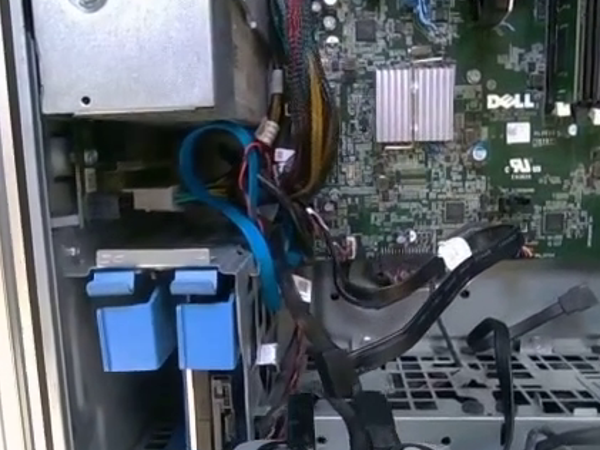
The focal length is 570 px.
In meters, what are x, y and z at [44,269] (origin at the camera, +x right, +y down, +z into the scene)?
(-0.092, 0.016, 0.201)

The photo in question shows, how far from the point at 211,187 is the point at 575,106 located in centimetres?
20.0

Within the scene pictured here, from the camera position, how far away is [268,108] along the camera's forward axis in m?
0.330

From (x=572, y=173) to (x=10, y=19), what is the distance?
29.4cm

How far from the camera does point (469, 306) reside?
13.99 inches

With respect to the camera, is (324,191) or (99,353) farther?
(324,191)

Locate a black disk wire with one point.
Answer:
[332, 393]

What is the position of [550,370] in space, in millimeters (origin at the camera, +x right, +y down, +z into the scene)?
(144, 84, 323)

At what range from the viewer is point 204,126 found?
0.253 meters

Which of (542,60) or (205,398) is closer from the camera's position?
(205,398)

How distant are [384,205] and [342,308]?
7.2 centimetres

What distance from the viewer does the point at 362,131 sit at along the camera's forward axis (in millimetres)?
332

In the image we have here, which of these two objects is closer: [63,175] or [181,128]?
[63,175]

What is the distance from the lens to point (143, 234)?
0.249 metres

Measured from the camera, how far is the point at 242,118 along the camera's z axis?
251mm

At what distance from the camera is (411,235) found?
0.338 m

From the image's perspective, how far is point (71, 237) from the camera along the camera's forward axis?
22.2 cm

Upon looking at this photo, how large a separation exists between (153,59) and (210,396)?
12.9 centimetres
